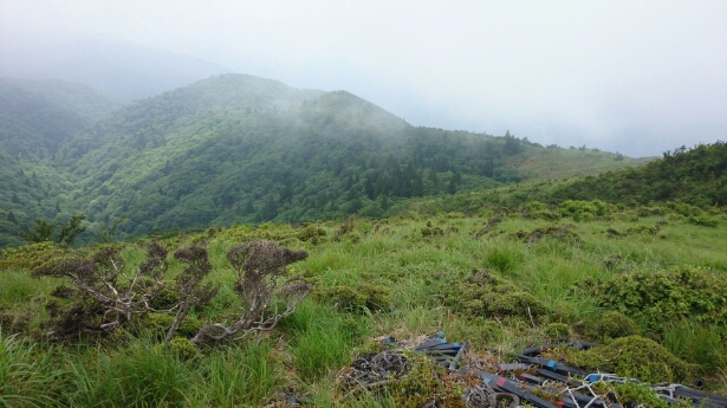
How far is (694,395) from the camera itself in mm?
2258

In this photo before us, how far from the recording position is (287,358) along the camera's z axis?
112 inches

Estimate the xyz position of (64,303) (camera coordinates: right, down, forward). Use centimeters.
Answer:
(-317, 105, 381)

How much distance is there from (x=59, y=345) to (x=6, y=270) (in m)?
5.81

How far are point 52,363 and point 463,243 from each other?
6.13 m

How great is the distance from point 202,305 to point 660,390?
3893 mm

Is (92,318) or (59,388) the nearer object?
(59,388)

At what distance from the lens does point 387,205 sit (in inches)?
2453

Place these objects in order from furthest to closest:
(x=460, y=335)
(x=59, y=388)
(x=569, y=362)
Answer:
(x=460, y=335) → (x=569, y=362) → (x=59, y=388)

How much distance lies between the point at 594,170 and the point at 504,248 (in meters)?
82.2

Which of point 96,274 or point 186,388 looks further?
point 96,274

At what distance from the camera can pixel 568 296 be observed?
4.27 m

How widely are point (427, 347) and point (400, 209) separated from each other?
49.6 m

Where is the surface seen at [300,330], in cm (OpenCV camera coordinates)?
(-58, 118, 334)

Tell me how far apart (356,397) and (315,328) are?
88cm

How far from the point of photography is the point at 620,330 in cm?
320

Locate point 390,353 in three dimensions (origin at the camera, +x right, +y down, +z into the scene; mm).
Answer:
(199, 1092, 2637)

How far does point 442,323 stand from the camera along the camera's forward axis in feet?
11.3

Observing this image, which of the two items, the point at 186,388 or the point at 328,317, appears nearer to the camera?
the point at 186,388

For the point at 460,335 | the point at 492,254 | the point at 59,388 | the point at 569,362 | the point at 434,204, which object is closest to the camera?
the point at 59,388

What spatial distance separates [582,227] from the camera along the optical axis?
444 inches

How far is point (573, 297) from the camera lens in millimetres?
4086

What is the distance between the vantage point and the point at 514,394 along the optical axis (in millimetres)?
2221
